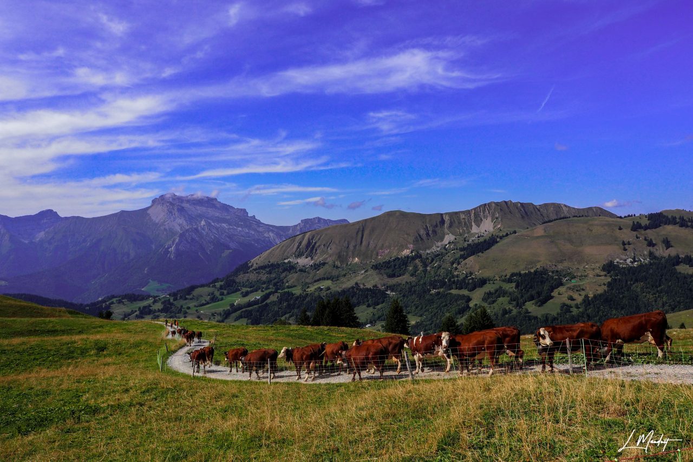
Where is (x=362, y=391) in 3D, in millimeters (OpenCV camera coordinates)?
(815, 8176, 19516)

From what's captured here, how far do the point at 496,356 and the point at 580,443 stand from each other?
13.2 metres

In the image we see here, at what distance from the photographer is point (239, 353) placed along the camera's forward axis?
3181 centimetres

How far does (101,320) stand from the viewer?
65.6m

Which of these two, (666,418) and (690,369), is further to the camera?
(690,369)

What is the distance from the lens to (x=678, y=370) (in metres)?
17.4

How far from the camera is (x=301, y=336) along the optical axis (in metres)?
56.6

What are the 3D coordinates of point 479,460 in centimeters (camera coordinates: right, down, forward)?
(320, 552, 920)

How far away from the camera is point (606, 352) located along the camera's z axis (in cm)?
2031

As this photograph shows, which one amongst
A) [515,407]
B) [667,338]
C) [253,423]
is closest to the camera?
[515,407]

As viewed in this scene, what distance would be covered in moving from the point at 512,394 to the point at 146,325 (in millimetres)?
69392

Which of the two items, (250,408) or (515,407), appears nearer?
(515,407)

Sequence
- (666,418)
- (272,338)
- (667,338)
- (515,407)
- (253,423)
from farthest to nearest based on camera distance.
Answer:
(272,338) → (667,338) → (253,423) → (515,407) → (666,418)

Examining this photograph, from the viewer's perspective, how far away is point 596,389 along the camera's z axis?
38.6 feet

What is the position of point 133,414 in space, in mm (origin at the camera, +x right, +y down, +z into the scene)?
(-10676, 9194, 19219)

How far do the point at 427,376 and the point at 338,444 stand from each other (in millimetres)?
11797

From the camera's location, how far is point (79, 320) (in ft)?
197

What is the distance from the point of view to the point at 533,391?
41.5ft

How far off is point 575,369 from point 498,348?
3.80m

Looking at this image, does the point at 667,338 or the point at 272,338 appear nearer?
the point at 667,338

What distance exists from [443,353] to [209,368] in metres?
21.5

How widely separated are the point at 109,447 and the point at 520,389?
616 inches

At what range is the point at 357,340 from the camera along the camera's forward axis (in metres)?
25.9
